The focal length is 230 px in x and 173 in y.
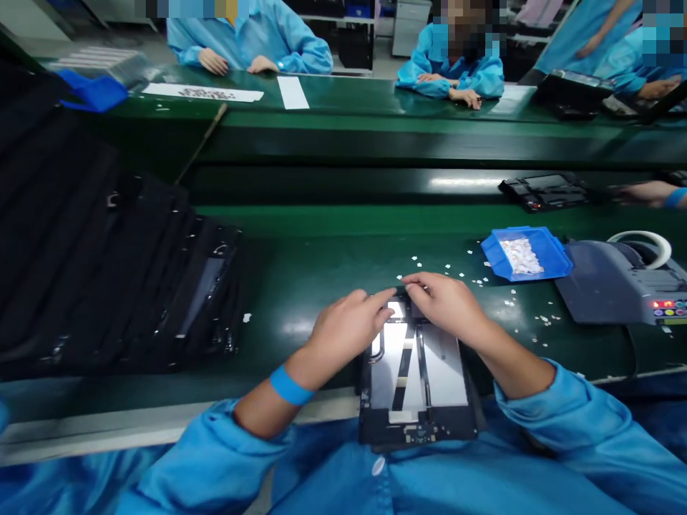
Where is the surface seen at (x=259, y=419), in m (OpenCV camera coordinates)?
(-0.083, 0.219, 0.252)

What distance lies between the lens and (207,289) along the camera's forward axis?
330mm

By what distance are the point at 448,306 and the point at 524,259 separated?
0.991 feet

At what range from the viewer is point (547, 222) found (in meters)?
0.494

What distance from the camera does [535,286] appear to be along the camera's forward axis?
1.313ft

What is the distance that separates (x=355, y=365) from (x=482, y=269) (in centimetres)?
33.3

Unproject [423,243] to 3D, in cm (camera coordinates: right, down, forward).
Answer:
(16.9, -3.9, 45.7)

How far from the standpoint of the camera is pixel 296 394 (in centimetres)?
25.9

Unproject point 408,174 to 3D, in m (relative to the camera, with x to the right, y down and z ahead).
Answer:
(0.182, -0.306, 0.615)

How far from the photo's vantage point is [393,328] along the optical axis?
1.142ft

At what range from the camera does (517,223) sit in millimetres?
493

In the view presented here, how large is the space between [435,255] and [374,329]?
24.6 centimetres

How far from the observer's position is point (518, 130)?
0.875 meters

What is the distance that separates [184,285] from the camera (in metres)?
0.316

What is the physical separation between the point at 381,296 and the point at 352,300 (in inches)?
1.72

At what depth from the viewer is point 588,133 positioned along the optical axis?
78.8cm
